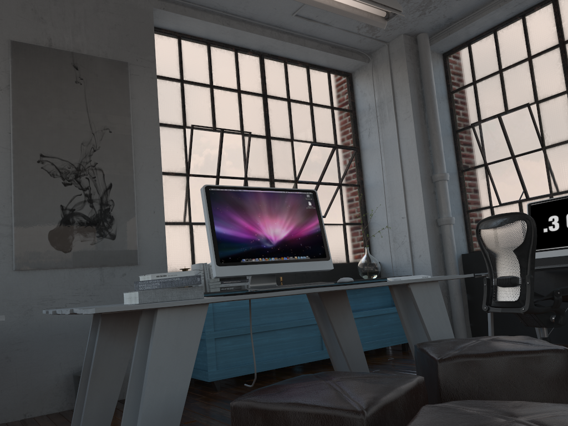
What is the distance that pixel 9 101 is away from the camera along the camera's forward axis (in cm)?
346

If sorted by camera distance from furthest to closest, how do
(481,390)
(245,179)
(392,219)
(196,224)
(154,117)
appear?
(392,219) > (245,179) > (196,224) > (154,117) > (481,390)

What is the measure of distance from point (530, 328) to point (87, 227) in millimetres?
3995

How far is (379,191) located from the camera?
5.51 metres

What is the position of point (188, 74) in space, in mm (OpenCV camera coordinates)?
(-902, -1443, 4664)

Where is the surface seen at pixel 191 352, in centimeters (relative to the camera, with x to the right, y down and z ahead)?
(-35, 48, 186)

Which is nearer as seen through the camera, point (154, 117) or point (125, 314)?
point (125, 314)

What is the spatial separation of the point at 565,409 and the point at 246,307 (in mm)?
2897

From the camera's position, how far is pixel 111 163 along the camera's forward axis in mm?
3785

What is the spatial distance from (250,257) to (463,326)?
125 inches

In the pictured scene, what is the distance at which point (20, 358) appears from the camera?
3265 mm

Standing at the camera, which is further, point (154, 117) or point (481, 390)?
point (154, 117)

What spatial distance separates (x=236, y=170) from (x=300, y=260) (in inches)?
91.7

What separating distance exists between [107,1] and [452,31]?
11.1ft

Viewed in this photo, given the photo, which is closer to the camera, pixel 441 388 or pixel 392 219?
pixel 441 388

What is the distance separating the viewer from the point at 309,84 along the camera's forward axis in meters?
5.49

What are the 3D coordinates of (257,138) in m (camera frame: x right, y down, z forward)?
(-0.27, -0.89, 5.00)

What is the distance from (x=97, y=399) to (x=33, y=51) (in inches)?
103

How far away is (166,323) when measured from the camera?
5.95 feet

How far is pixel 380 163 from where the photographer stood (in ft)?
18.0

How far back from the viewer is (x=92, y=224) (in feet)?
11.9

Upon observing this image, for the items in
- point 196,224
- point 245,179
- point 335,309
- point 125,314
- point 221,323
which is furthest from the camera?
point 245,179

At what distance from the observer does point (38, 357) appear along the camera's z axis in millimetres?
3325
